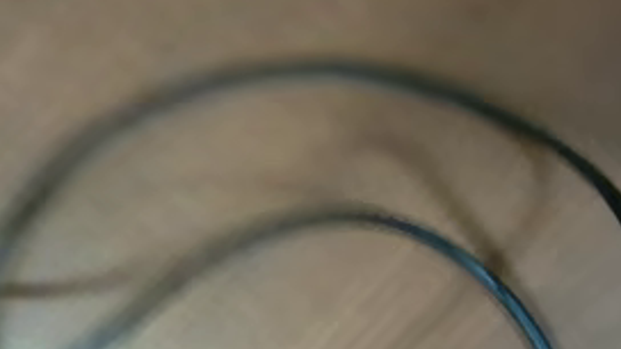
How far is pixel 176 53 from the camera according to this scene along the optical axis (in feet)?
0.593

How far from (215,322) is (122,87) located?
0.063 m

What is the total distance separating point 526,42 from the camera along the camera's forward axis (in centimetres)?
17.5

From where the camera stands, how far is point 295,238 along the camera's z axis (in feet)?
0.586

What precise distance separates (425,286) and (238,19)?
77 mm

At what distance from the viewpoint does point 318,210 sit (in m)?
0.178

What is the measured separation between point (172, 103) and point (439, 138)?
6.3 cm

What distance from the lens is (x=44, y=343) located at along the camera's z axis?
0.601 ft

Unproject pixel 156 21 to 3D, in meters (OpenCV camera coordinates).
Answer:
(-0.038, -0.038, 0.181)

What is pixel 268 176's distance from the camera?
17.9cm

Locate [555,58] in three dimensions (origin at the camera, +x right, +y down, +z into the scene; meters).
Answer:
(0.052, -0.025, 0.174)

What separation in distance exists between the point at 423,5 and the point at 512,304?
2.77 inches

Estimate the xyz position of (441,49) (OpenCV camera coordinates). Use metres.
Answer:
(0.028, -0.028, 0.176)

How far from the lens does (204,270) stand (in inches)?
7.09

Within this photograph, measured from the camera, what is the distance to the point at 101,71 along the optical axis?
18.2cm

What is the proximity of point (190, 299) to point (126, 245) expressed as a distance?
21 mm

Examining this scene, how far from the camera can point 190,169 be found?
0.181m

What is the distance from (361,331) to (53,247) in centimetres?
8.0
